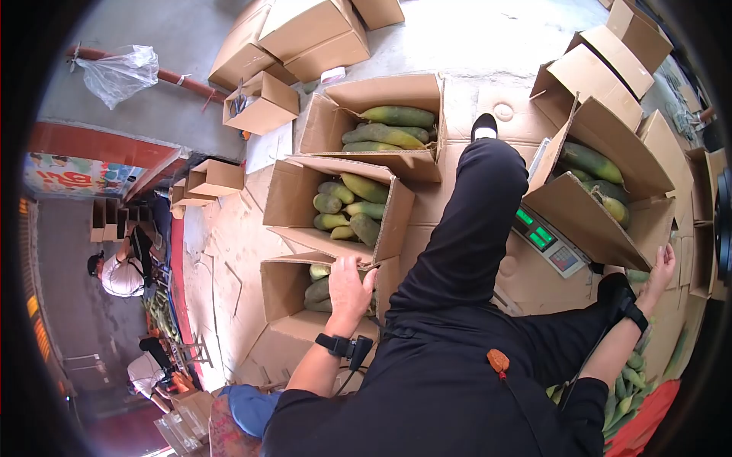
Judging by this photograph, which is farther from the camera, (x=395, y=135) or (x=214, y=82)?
(x=214, y=82)

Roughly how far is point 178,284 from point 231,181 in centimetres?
153.1

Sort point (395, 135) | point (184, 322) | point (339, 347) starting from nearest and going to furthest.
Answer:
point (339, 347)
point (395, 135)
point (184, 322)

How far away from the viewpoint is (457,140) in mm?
736

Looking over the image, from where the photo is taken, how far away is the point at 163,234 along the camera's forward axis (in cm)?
173.5

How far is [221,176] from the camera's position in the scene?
946 mm

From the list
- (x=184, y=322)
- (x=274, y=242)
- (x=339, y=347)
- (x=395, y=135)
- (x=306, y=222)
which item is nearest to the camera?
(x=339, y=347)

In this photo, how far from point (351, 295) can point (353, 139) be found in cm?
48.5

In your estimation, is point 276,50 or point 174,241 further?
point 174,241

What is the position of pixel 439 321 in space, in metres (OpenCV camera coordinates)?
(0.101, 0.153, 0.353)

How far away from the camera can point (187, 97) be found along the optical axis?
76.6 centimetres

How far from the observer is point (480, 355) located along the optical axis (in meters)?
0.25

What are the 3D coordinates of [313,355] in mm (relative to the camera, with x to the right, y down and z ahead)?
(-108, 215, 345)

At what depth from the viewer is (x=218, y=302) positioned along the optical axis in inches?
49.20

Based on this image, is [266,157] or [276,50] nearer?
[276,50]

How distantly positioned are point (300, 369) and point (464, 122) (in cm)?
84.9

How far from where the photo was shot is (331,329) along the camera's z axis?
379 mm

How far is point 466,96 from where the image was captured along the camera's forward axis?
28.46 inches

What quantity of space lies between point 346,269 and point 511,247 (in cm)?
52.6

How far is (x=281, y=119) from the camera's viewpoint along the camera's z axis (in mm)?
922

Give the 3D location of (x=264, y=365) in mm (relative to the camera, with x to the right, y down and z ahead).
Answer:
(-652, 791, 1071)

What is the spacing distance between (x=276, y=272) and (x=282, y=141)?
0.68m

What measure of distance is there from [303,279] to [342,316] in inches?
16.55
